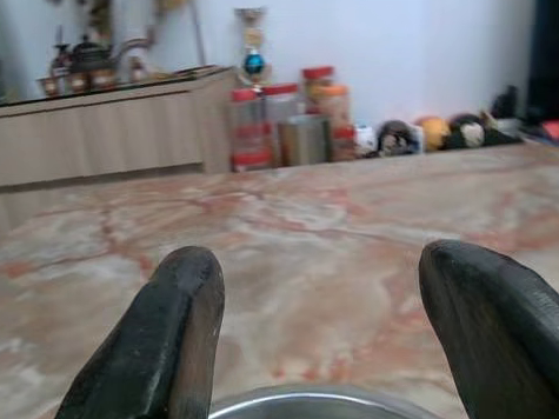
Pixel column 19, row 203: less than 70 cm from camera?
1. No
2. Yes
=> 1
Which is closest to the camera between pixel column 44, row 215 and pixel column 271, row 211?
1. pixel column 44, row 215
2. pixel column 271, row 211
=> 2
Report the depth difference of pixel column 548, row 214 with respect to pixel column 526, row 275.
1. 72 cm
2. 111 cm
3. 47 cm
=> 3
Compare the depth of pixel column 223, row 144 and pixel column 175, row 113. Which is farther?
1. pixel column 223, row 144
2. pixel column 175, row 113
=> 1
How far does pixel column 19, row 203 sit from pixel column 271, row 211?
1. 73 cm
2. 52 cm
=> 1
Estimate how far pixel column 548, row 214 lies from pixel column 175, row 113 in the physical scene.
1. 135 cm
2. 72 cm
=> 2
